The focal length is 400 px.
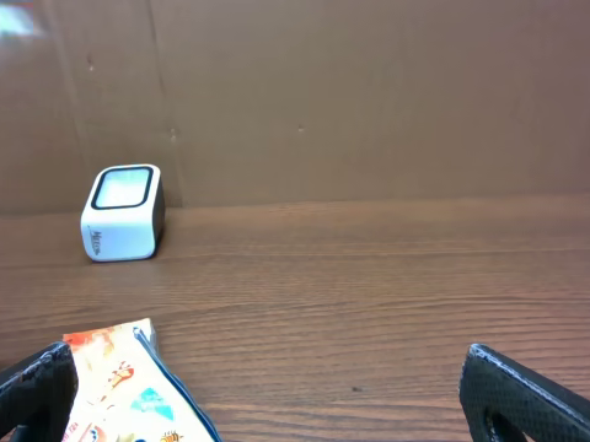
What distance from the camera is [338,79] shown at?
553 millimetres

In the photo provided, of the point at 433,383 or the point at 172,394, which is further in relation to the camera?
the point at 433,383

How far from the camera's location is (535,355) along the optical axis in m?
0.34

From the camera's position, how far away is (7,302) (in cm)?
41.6

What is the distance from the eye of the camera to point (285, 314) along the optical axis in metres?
0.39

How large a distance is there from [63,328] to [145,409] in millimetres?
186

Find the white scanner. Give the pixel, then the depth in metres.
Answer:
[123, 213], 0.472 metres

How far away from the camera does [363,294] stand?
0.42 meters

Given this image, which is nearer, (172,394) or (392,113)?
(172,394)

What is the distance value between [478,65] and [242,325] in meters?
0.46

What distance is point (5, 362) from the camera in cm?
33.6

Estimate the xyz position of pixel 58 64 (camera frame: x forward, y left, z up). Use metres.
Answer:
(0.534, 0.334, 0.221)

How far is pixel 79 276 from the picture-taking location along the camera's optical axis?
18.01 inches

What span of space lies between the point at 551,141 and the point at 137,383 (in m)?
0.62

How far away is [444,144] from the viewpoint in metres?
0.60

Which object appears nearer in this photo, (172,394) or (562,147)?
(172,394)

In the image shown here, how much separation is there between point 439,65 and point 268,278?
0.37 m

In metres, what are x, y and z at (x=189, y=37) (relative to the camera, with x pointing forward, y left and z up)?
(0.523, 0.142, 0.247)
